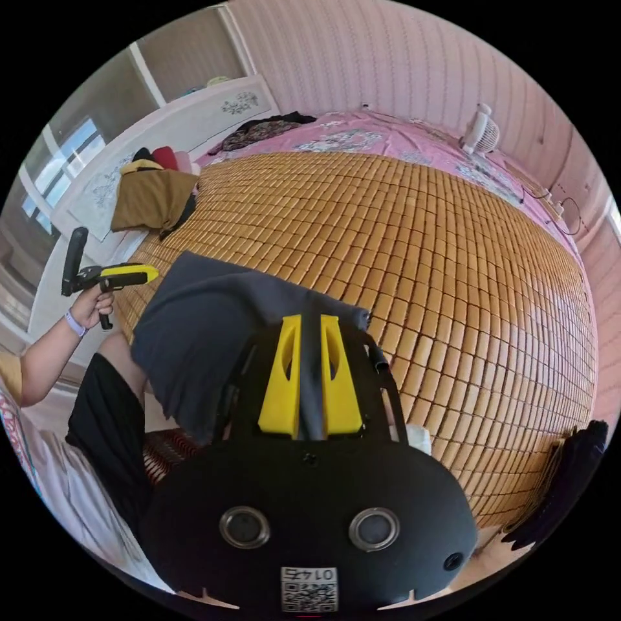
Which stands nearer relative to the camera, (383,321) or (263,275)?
(383,321)

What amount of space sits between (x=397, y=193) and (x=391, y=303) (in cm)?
30.7

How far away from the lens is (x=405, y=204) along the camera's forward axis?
1.087 feet

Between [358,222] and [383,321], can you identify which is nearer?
[383,321]

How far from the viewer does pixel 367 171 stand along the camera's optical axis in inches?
15.69

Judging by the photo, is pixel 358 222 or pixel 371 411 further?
pixel 358 222

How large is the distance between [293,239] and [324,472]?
364 millimetres

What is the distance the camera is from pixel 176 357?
0.27 metres

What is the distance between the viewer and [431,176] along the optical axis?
1.188ft

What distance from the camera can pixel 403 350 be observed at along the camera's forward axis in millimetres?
222

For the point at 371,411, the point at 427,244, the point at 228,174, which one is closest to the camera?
the point at 371,411

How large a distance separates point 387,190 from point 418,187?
9.3 cm

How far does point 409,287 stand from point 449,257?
0.12 meters

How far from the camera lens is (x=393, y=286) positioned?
258 millimetres

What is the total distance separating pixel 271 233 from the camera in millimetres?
362

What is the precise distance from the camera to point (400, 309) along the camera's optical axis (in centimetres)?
24.3

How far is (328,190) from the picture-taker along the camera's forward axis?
15.24 inches

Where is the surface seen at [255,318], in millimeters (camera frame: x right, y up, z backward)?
(-86, -3, -273)

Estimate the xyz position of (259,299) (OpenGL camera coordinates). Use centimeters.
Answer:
(-8.4, 2.8, -28.3)

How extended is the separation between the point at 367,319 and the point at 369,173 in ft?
1.43

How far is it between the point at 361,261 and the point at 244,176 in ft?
1.86

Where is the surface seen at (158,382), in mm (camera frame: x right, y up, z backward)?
(-293, -126, -261)

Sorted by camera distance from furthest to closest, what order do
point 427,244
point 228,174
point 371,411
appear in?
1. point 228,174
2. point 427,244
3. point 371,411
